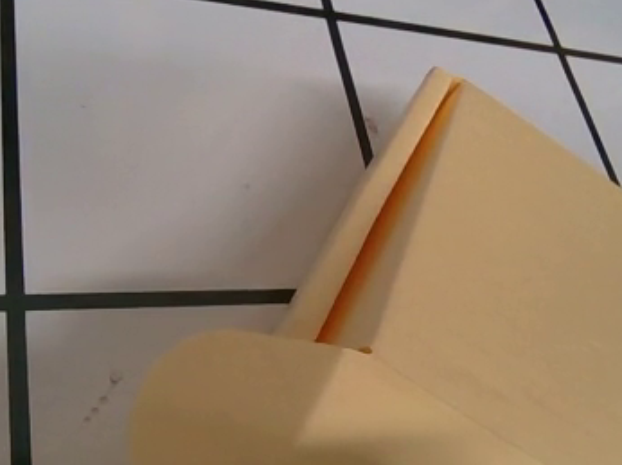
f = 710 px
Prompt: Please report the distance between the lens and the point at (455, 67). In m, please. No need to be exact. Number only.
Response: 0.25

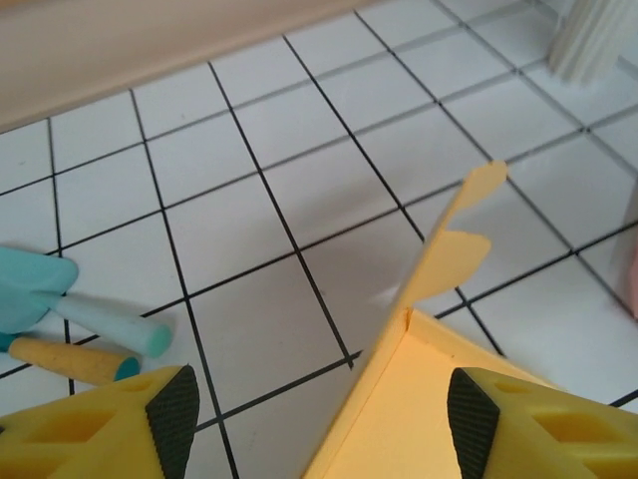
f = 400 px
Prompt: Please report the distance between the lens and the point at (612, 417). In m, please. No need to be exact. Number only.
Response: 0.07

